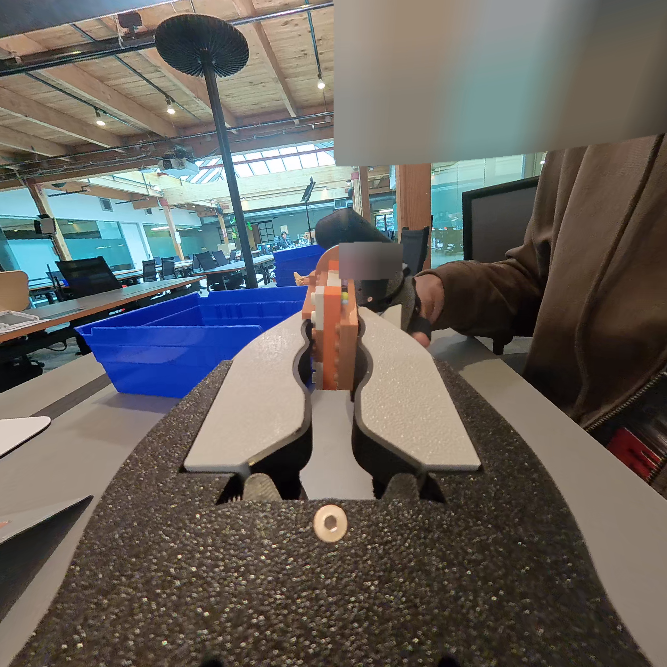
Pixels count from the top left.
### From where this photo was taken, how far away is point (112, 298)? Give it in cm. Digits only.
216.0

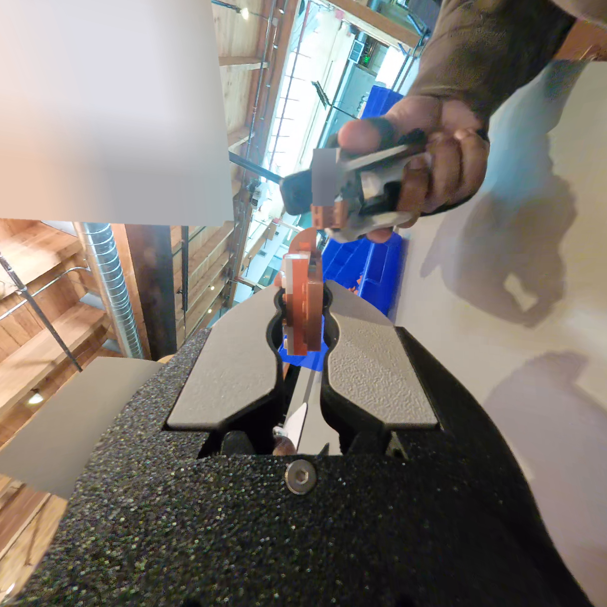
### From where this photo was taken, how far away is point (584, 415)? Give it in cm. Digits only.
10.9

